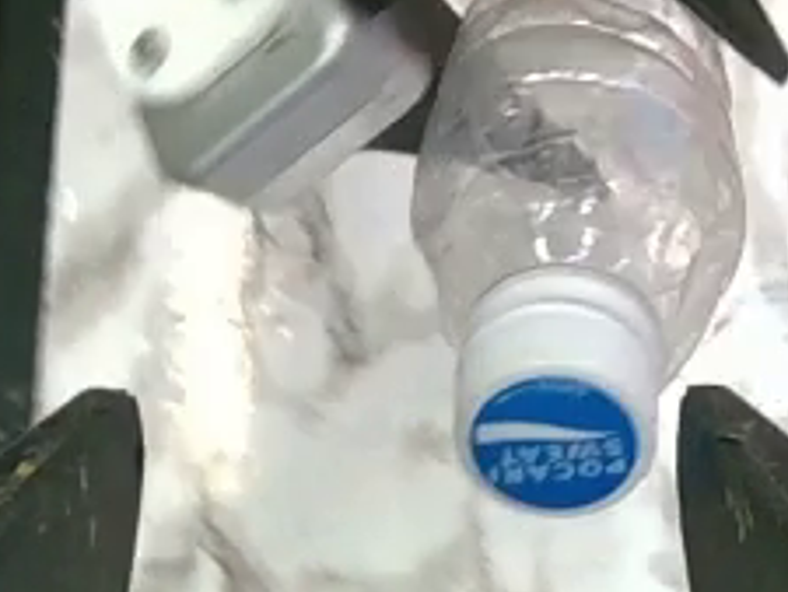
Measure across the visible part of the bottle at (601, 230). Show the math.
Real size ~ 5.8 cm
Edges: (417, 175), (732, 270)
Size in the image = sqrt((732 - 417)**2 + (270 - 175)**2) = 329 px
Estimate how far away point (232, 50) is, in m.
0.211
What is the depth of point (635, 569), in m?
0.460
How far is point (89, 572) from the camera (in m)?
0.128
